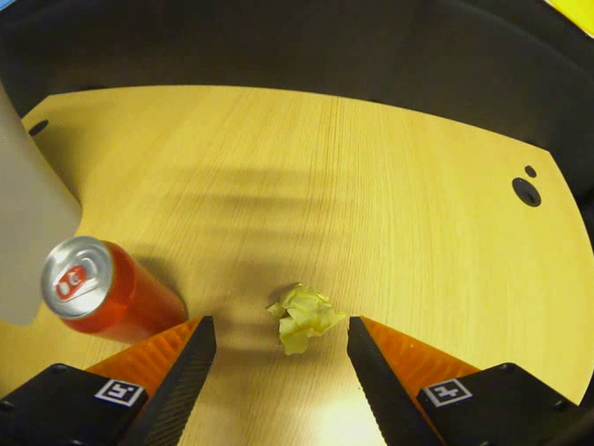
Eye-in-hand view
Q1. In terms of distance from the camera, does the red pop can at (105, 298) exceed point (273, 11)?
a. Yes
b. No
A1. b

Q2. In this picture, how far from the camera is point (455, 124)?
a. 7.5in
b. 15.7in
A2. b

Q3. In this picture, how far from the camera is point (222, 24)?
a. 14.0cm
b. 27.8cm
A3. b

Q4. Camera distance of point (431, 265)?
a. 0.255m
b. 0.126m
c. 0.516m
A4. a

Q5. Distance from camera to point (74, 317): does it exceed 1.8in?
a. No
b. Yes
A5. b

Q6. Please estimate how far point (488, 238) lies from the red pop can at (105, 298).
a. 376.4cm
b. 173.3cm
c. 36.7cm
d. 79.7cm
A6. c

